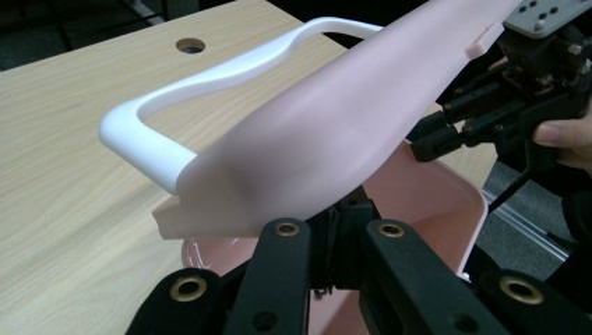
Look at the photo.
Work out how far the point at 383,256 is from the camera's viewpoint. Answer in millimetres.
Maybe 65 millimetres.
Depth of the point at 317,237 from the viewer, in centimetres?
The point at 317,237 sits about 9 centimetres away.
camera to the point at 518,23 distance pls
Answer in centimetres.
I'd estimate 22 centimetres.
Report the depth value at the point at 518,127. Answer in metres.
0.23 metres from the camera.
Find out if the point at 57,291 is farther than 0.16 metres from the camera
yes
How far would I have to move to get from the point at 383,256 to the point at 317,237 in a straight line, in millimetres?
About 25 millimetres.
